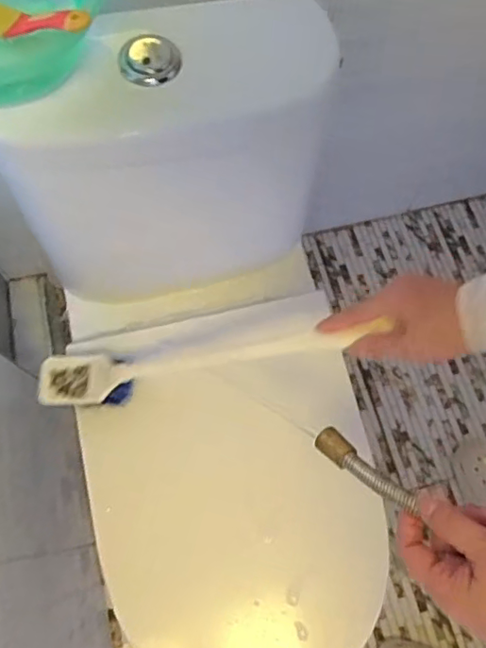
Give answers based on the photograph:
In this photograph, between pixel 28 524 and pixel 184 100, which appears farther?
pixel 28 524

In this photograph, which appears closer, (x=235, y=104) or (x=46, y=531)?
(x=235, y=104)

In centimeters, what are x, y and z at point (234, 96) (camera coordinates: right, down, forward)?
(-0.8, -21.4, 52.1)

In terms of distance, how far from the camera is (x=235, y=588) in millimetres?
669

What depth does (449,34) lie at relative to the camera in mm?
796

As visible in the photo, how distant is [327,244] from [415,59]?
1.629 ft

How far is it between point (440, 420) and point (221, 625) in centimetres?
67.0

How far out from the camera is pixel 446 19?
762 millimetres

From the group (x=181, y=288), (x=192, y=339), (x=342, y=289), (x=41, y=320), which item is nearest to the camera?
(x=192, y=339)

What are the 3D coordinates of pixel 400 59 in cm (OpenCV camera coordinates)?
(23.5, -39.4, 81.4)

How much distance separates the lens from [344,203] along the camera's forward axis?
1.19 m

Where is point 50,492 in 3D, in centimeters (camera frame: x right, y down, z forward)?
(-34.1, 29.7, 102.5)

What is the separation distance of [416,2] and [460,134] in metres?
0.42

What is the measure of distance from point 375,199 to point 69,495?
850 mm

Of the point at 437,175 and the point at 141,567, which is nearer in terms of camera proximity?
the point at 141,567

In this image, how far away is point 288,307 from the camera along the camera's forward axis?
0.76 meters

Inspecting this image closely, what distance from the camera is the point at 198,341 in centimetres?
73.6

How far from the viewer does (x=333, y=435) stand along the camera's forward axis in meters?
0.44

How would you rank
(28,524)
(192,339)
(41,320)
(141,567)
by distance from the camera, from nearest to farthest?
(141,567)
(192,339)
(28,524)
(41,320)

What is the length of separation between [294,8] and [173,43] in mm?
125

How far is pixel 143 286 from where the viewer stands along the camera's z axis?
0.79 meters

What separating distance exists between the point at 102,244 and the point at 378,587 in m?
0.53

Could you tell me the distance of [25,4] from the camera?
0.48m
